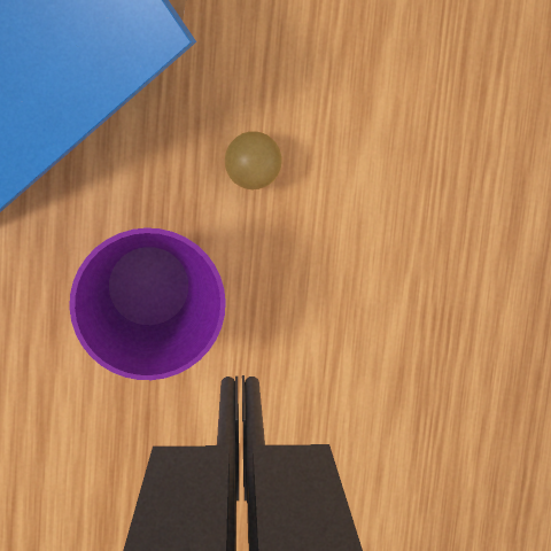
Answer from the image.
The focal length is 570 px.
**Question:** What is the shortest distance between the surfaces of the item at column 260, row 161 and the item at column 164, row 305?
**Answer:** Approximately 0.059m

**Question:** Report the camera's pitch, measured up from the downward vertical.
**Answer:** Approximately 14 degrees

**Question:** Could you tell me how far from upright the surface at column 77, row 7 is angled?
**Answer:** Approximately 60 degrees

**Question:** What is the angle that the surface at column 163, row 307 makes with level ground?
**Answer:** Approximately 0 degrees

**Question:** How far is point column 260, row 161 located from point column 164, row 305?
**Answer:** Approximately 0.125m

